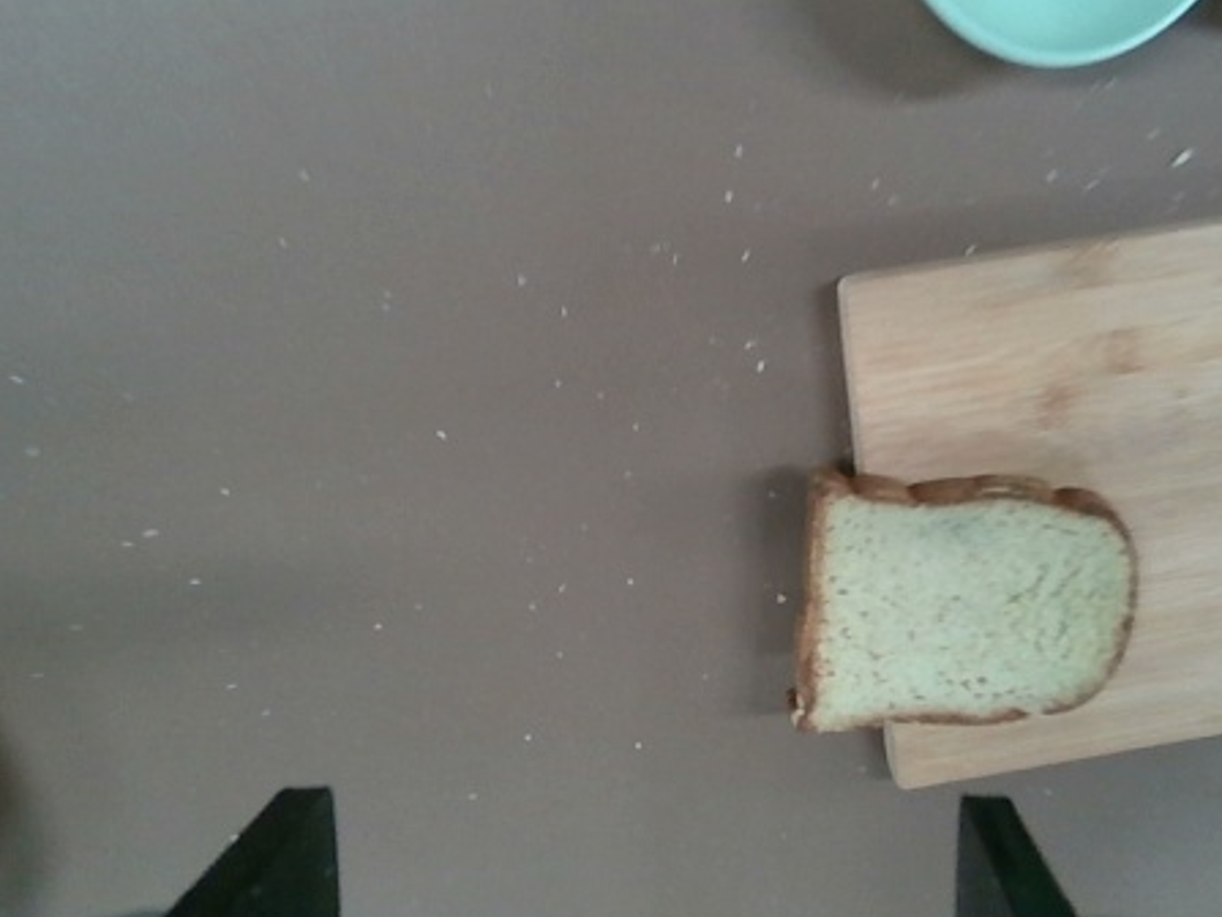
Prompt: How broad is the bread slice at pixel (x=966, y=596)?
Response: The width of the bread slice at pixel (x=966, y=596) is 0.140 metres.

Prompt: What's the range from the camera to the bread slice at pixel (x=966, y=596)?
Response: The depth at the bread slice at pixel (x=966, y=596) is 0.438 metres.

